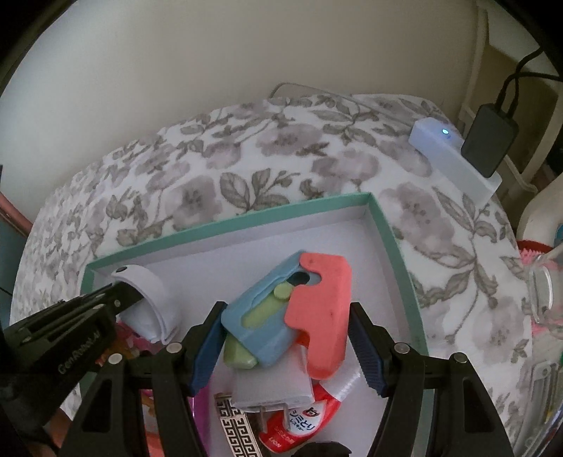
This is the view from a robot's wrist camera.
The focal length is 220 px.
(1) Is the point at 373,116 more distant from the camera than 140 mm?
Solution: yes
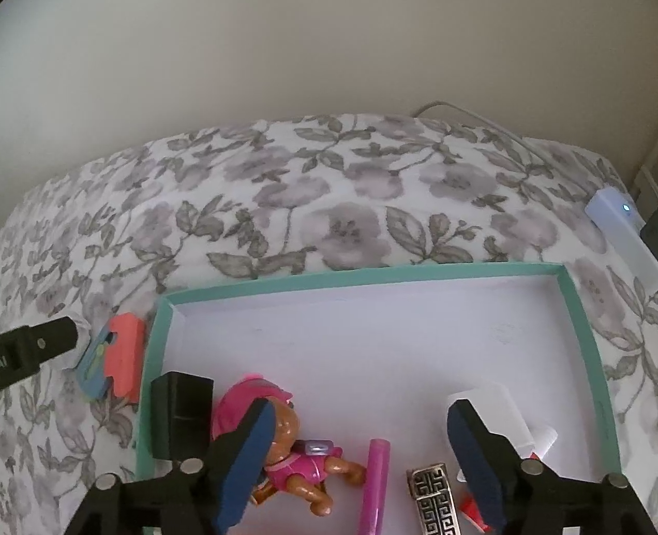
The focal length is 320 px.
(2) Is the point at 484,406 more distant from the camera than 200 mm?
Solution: no
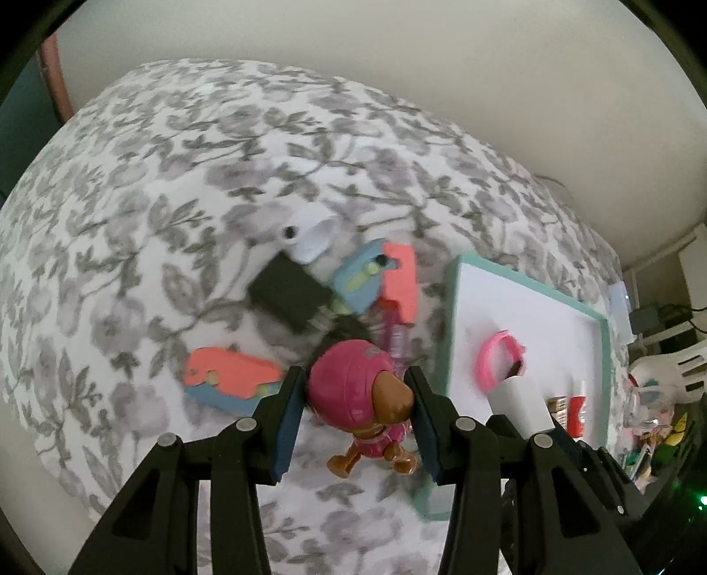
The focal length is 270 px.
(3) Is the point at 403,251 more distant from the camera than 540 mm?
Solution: no
